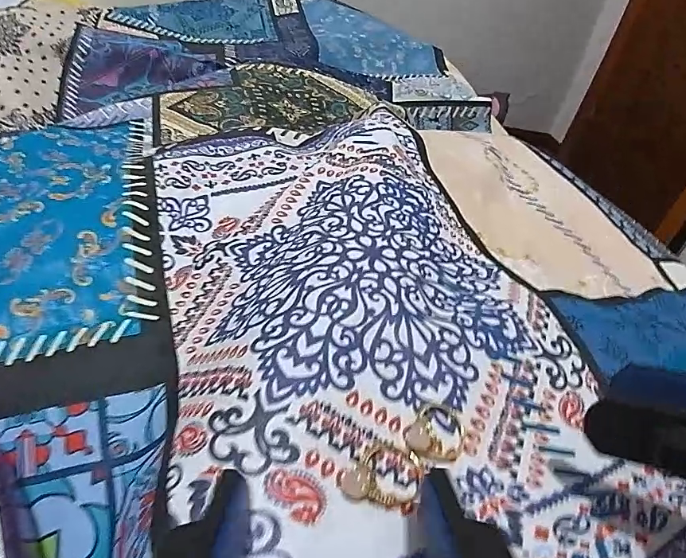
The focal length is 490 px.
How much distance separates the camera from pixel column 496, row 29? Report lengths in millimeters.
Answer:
1648 mm
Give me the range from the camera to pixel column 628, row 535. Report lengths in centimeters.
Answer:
11.7 cm
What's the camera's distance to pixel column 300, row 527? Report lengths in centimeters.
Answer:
11.6 cm
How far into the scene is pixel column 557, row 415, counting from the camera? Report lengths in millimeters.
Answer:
161 mm
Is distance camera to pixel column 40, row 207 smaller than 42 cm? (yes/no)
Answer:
yes
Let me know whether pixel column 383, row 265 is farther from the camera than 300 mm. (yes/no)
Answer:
no
